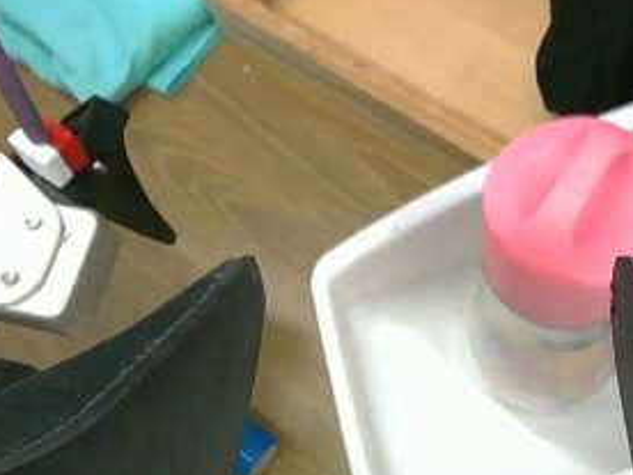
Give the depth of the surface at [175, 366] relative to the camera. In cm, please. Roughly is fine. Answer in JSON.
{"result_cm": 11}

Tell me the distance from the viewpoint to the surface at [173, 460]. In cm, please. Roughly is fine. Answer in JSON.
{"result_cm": 11}

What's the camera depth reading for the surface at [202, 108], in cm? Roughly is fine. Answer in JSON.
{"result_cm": 62}

